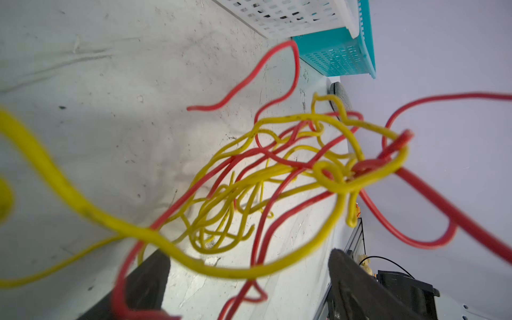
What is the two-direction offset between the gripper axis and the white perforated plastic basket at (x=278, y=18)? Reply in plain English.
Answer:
To line the gripper up with the white perforated plastic basket at (x=278, y=18) in its own frame, it should move 0.031 m to the right and 0.126 m up.
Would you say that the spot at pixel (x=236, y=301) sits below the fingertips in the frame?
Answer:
Yes.
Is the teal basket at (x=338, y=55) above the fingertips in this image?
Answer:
Yes.
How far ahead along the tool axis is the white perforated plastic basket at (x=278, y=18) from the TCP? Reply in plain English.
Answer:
Roughly 0.171 m ahead of the tips.
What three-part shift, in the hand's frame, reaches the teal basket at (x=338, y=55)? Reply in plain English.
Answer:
That's 0.152 m to the right, 0.096 m up and 0.282 m forward.
